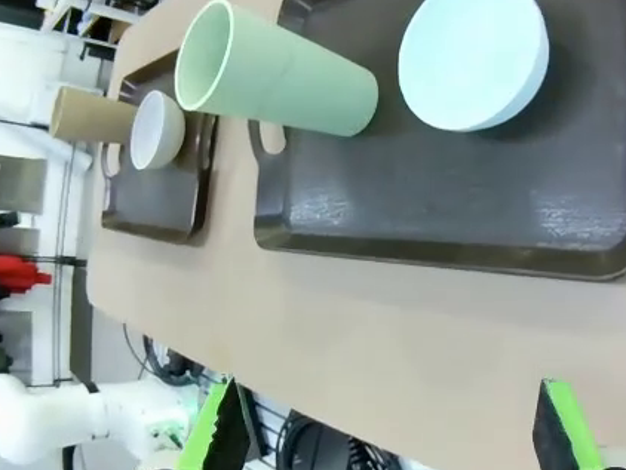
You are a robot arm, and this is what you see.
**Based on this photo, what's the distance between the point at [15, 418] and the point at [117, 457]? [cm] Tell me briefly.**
Roughly 281.2 cm in a straight line.

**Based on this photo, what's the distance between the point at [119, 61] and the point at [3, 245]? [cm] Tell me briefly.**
Roughly 327.0 cm in a straight line.

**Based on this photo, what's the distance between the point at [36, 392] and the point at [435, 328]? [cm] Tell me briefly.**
Roughly 76.2 cm in a straight line.

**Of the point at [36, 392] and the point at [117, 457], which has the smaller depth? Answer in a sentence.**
That's the point at [36, 392].

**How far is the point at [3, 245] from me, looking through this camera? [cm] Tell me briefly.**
Depth: 365.5 cm.

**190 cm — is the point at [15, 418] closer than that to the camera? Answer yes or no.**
Yes

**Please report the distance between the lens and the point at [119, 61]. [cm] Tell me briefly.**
106.6 cm or so.

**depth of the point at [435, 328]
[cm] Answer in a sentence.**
I'd estimate 40.9 cm.

